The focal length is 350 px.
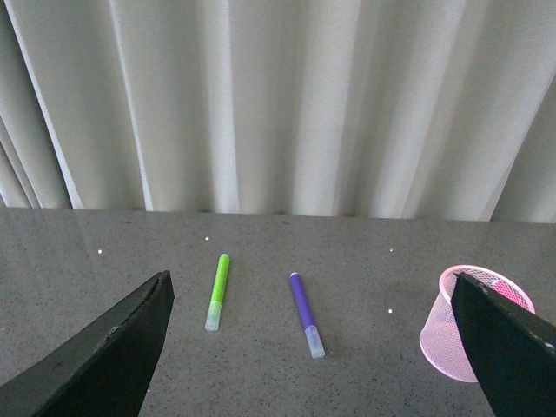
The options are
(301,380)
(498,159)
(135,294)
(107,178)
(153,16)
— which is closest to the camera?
(135,294)

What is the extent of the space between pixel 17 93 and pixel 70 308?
13.62 inches

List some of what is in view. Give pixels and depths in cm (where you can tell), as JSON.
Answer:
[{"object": "purple pen", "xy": [307, 315], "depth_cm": 44.3}, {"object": "green marker", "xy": [216, 292], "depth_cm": 47.0}, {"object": "pink cup", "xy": [440, 344]}]

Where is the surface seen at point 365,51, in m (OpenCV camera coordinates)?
(0.131, -0.242, 0.517)

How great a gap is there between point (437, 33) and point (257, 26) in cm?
25.5

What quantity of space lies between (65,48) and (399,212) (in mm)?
615

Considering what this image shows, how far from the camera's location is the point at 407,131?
575mm

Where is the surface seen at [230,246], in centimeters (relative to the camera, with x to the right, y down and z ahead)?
(-7.7, 5.4, 57.2)

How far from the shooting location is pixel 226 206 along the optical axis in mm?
659

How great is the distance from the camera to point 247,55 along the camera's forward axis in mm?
500

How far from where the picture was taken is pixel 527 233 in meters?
0.639

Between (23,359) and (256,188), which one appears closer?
(23,359)

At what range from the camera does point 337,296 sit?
486 mm

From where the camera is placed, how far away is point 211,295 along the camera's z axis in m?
0.475

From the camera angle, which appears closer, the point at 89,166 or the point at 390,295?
the point at 390,295

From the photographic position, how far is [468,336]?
9.2 cm

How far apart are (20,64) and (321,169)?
19.44 inches

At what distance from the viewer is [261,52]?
508mm
